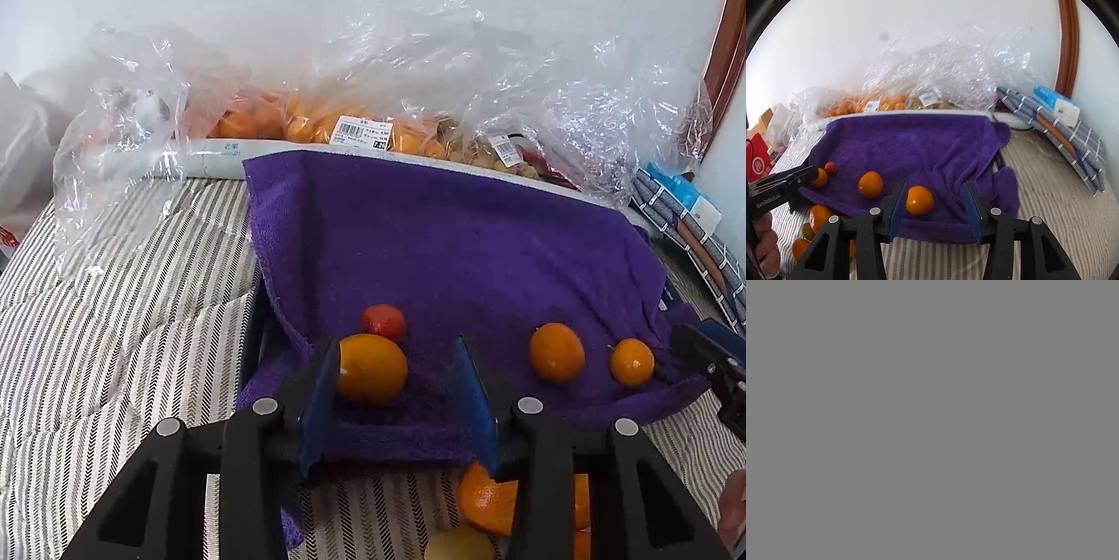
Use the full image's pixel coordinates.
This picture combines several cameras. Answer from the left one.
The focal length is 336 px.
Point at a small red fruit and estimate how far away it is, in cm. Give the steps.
Position in the image: (384, 323)
Edge pixels: (362, 313), (406, 328)
Apparent span = sqrt((406 - 362)^2 + (328 - 313)^2) = 46 px
Real span ≈ 2.3 cm
Distance = focal length * real span / apparent span = 336 * 2.3 / 46 = 16.8 cm
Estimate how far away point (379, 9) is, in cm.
29.7
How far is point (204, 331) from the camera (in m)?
0.16
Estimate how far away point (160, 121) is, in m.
0.19
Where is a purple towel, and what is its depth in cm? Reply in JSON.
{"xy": [457, 250], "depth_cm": 24.3}
